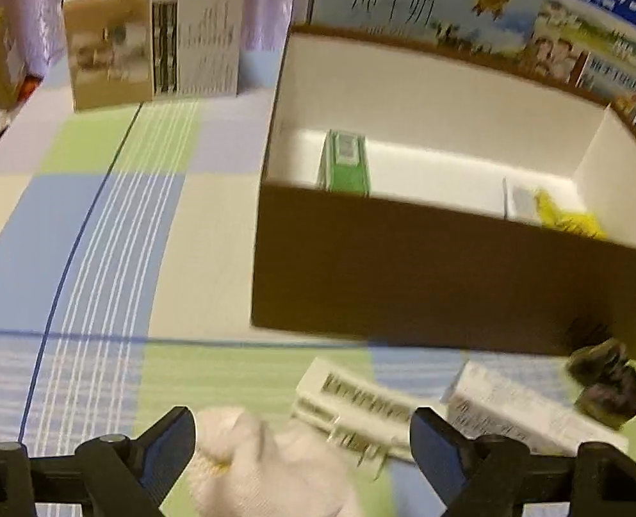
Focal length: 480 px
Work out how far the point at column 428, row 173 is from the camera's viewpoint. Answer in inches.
18.0 in
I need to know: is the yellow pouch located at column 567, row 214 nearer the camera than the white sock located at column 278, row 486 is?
no
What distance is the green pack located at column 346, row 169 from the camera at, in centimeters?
34.6 cm
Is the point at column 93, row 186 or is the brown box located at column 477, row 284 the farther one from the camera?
the point at column 93, row 186
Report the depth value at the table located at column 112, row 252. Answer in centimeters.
33.5 cm
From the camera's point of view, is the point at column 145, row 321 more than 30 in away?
no
